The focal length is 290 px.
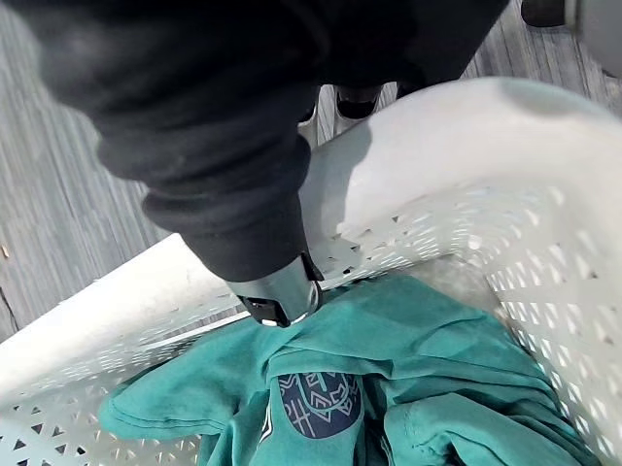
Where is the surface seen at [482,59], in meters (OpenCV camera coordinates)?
(0.324, -0.337, 0.532)

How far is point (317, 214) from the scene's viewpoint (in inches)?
2.94

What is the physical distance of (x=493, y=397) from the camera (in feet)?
0.48

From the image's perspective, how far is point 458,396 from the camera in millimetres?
141

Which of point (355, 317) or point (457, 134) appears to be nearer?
point (457, 134)

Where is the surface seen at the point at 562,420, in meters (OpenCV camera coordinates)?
(0.128, 0.088, 0.143)

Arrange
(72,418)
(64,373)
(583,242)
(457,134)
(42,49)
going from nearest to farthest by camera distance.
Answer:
(42,49) → (457,134) → (583,242) → (64,373) → (72,418)

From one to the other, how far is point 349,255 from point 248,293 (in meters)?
0.05

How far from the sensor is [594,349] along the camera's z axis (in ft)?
0.32

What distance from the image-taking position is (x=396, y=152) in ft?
0.20

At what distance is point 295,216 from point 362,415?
13.7cm

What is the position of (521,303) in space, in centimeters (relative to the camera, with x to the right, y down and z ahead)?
(9.8, 2.7, 13.2)

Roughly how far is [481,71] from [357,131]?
0.64 m

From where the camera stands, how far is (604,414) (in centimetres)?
10.4

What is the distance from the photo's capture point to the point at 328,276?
13.8 centimetres

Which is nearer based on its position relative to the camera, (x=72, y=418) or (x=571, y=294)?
(x=571, y=294)

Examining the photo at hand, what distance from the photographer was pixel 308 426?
0.15 m

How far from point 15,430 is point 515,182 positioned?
28.5 centimetres

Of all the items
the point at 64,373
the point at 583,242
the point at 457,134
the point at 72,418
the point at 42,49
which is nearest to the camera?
the point at 42,49

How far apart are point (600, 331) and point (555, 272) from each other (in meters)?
0.02

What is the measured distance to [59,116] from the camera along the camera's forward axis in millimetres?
972

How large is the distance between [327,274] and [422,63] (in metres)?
0.09

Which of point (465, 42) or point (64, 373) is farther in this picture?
point (64, 373)
